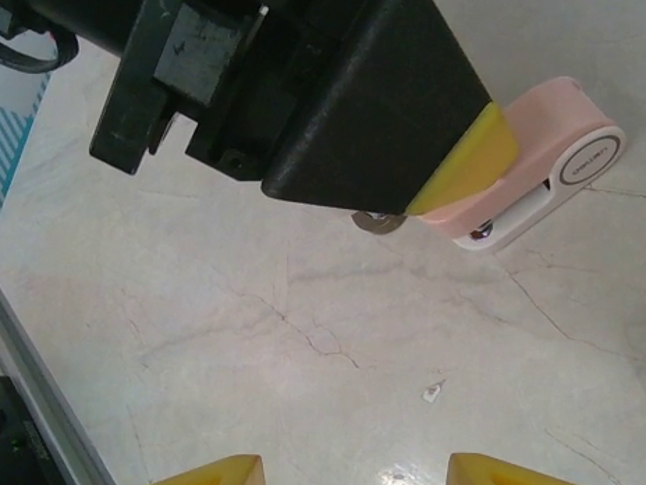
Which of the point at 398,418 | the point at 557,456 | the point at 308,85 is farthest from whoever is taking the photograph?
the point at 398,418

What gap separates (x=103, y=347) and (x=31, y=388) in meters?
0.107

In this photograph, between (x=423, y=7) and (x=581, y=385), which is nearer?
(x=423, y=7)

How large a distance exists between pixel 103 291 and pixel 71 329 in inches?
1.91

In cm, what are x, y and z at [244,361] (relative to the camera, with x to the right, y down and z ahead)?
(-4.0, 6.1, 27.8)

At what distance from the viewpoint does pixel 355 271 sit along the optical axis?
0.243 metres

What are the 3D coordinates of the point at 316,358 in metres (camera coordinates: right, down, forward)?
(-0.003, 0.053, 0.246)

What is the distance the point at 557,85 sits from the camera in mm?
173

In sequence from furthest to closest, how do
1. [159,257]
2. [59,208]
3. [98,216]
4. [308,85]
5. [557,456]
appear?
1. [59,208]
2. [98,216]
3. [159,257]
4. [557,456]
5. [308,85]

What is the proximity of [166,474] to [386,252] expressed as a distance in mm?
180

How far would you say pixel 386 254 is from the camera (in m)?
0.234

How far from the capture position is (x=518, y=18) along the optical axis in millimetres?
218

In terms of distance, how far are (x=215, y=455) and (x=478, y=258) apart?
0.169 meters

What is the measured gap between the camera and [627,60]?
0.185 m

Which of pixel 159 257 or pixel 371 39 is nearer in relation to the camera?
pixel 371 39

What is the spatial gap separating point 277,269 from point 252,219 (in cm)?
3.7

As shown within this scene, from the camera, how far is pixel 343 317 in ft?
0.793

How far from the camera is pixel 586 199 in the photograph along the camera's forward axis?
18.3 cm

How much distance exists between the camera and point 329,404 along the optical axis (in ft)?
0.773

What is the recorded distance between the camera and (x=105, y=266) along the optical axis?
39.7 cm

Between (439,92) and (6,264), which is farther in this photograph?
(6,264)

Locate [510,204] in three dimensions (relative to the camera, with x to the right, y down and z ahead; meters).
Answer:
(0.061, -0.012, 0.177)

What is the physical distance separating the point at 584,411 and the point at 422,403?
60 millimetres
